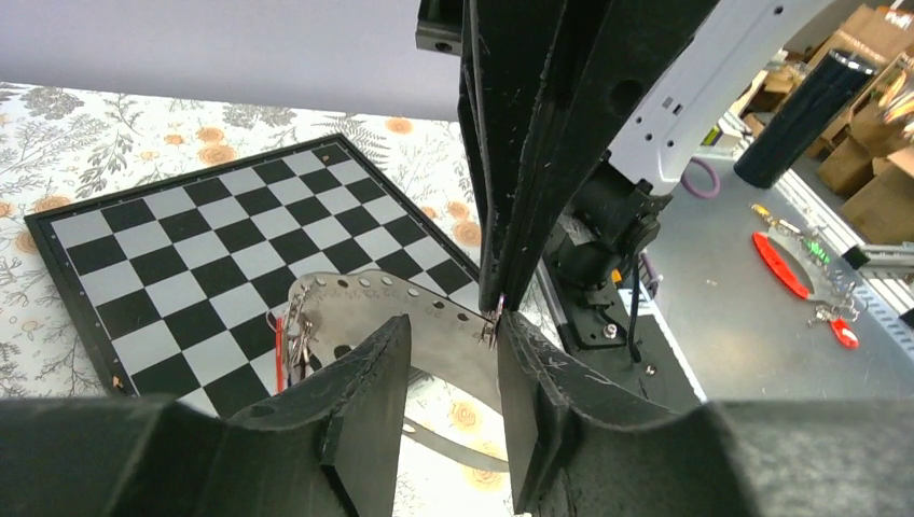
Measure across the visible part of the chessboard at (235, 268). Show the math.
Physical size ≈ 31.4 cm
Endpoints: (81, 337), (404, 194)
Apparent size = √((404 - 81)² + (337 - 194)²) = 353 px
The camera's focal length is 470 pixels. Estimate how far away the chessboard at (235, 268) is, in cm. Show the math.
Depth = focal length × physical size / apparent size = 470 × 31.4 / 353 = 41.8 cm
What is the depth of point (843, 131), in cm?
273.7
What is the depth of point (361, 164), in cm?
54.5
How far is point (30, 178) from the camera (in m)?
0.450
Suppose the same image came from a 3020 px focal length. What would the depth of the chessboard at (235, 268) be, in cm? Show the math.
Depth = focal length × physical size / apparent size = 3020 × 31.4 / 353 = 268.6 cm
